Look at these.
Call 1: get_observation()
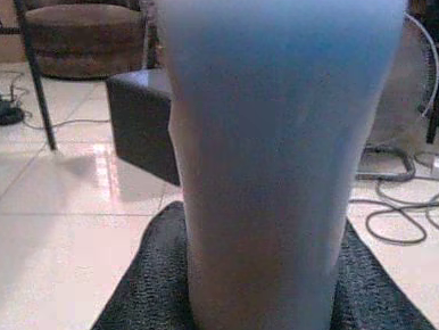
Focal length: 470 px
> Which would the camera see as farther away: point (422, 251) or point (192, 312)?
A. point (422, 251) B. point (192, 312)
A
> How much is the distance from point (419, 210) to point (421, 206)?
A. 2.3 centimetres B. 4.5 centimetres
A
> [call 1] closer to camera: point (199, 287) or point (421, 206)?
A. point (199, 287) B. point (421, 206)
A
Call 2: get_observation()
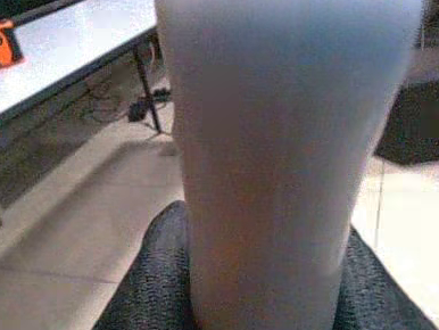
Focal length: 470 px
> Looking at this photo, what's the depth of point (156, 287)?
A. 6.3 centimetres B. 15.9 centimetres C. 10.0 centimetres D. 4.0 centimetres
A
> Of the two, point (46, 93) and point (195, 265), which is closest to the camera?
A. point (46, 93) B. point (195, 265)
B
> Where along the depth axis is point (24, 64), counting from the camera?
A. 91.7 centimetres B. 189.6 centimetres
A
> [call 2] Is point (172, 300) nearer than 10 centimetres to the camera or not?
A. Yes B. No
A
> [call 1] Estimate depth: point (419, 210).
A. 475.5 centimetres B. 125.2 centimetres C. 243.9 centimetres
B
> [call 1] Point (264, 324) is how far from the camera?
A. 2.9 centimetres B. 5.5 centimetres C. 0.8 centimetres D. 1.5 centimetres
B
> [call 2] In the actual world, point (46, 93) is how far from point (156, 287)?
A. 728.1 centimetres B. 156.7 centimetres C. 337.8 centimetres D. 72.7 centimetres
D
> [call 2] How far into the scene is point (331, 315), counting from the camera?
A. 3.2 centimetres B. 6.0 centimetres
B
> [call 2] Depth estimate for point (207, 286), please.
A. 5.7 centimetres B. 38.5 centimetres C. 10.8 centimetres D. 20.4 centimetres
A
